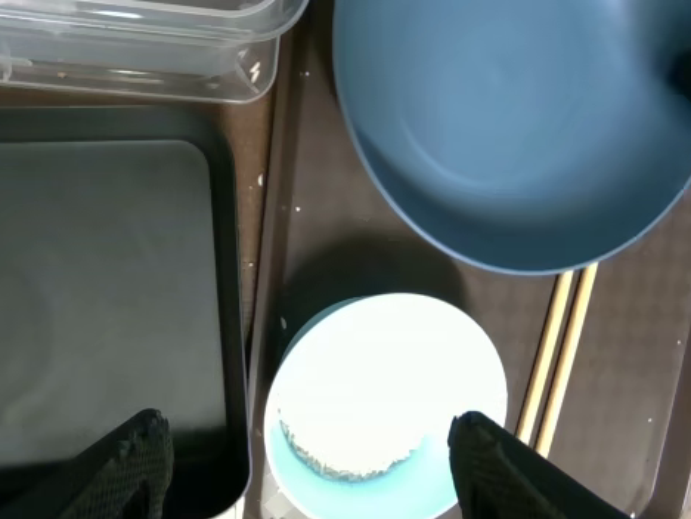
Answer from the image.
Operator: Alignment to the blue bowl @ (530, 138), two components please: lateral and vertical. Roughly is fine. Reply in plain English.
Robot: Roughly 5 inches to the right and 1 inch up.
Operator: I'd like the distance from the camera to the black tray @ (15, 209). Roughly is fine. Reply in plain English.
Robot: Roughly 9 inches.
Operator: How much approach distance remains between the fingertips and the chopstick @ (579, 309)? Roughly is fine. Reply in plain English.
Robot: Close to 7 inches.
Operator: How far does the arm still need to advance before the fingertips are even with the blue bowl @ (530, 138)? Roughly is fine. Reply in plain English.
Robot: 8 inches more.
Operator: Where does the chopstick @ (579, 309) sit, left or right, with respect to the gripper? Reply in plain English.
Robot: Hmm, right.
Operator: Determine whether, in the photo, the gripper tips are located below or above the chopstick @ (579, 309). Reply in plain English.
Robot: In the photo, the gripper tips are below the chopstick @ (579, 309).
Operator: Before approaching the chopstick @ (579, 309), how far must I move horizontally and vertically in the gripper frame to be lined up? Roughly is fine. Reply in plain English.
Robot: Aligning the claw with the chopstick @ (579, 309) in the end effector's frame takes 6 inches to the right and 3 inches down.
